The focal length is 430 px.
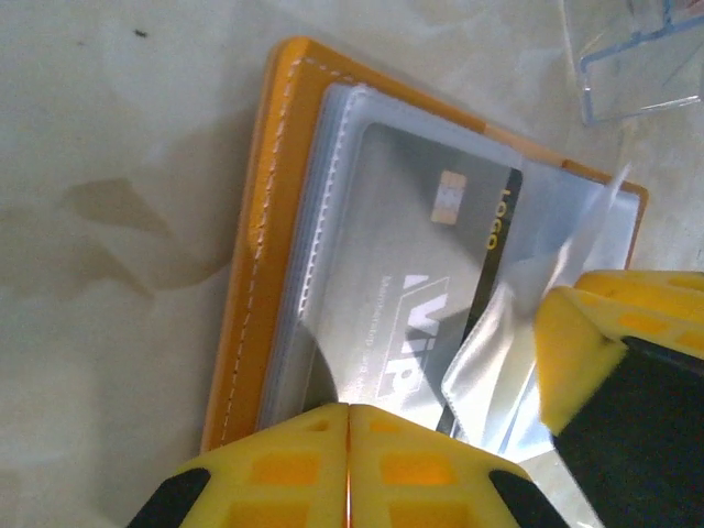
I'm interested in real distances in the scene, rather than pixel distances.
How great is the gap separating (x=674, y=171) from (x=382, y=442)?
197 millimetres

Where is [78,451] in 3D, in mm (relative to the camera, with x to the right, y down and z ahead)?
(-44, 31, 72)

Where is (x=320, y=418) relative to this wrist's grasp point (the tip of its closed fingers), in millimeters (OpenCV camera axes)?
(-5, -6, -12)

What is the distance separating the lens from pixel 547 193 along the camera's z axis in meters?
0.12

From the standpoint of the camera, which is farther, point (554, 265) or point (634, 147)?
point (634, 147)

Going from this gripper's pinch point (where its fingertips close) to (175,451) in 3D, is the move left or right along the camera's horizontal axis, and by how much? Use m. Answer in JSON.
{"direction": "left", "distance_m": 0.033}

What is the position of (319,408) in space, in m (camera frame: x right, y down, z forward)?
(-0.005, 0.028, 0.086)

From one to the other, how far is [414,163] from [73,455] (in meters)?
0.08

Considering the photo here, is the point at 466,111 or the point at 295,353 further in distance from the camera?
the point at 466,111

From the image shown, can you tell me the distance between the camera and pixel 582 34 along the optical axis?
127mm

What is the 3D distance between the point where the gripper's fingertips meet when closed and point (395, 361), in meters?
0.02

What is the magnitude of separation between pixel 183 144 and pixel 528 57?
96 millimetres

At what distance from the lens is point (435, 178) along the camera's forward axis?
91mm

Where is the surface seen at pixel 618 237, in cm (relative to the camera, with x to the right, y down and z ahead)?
(9.9, -1.1, 15.5)

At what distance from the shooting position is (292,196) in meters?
0.08

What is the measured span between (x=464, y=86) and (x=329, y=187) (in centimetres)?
5.2

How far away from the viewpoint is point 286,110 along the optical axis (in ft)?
0.24

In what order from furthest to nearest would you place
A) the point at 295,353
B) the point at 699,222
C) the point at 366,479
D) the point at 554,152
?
the point at 699,222 > the point at 554,152 > the point at 295,353 > the point at 366,479

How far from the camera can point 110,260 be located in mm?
68

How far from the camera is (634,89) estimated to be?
15.0 centimetres

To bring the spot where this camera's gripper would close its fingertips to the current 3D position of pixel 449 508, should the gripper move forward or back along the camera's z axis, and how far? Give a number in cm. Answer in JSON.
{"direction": "back", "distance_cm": 3.6}

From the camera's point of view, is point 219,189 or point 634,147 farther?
point 634,147

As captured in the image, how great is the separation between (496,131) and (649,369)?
6.6 cm

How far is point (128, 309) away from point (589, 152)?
14.7 cm

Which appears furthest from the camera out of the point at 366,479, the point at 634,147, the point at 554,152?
the point at 634,147

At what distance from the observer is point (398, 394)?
10.4cm

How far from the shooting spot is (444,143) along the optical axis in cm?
9.0
